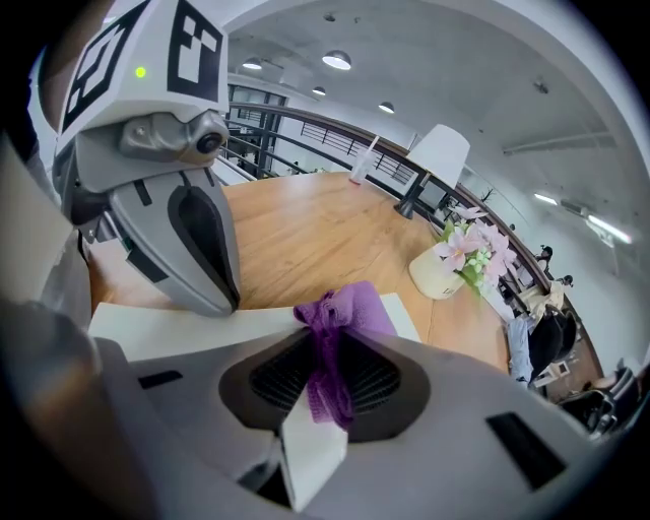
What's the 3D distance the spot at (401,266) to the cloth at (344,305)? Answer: around 26.5 centimetres
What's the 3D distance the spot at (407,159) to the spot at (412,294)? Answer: around 68.7 centimetres
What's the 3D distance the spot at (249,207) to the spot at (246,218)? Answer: around 4.0 centimetres
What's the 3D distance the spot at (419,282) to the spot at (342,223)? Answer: around 22.1 centimetres
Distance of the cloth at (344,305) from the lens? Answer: around 11.8 centimetres
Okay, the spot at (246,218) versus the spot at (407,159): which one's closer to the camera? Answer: the spot at (246,218)
